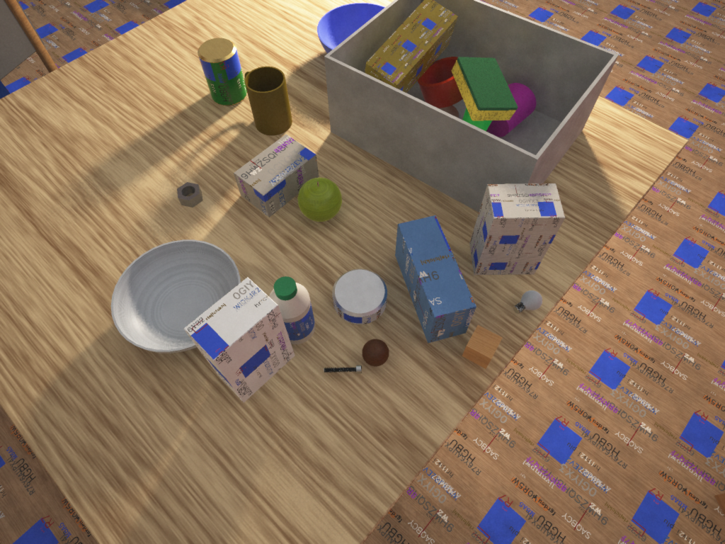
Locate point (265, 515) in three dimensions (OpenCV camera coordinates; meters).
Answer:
(-0.124, 0.312, 0.643)

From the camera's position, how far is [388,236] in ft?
2.846

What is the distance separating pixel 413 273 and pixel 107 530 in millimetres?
527

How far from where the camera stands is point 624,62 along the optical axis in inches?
93.31

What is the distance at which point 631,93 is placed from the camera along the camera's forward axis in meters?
2.259

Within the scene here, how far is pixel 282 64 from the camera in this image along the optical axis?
1.111 metres

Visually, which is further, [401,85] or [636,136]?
[636,136]

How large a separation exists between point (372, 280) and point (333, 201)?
0.156 m

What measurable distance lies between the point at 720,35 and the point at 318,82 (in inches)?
96.09

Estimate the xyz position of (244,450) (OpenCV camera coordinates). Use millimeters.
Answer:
(-161, 243, 685)

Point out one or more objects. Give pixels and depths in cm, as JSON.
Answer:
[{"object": "can", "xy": [222, 71], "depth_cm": 96.9}]

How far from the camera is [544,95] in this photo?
986 mm

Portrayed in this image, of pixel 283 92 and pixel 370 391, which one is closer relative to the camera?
pixel 370 391

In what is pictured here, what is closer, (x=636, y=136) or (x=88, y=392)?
(x=88, y=392)

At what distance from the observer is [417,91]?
1.056 metres

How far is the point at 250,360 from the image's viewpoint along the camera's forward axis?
25.66 inches

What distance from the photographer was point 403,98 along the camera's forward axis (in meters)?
0.809

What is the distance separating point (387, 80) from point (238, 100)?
0.343 metres
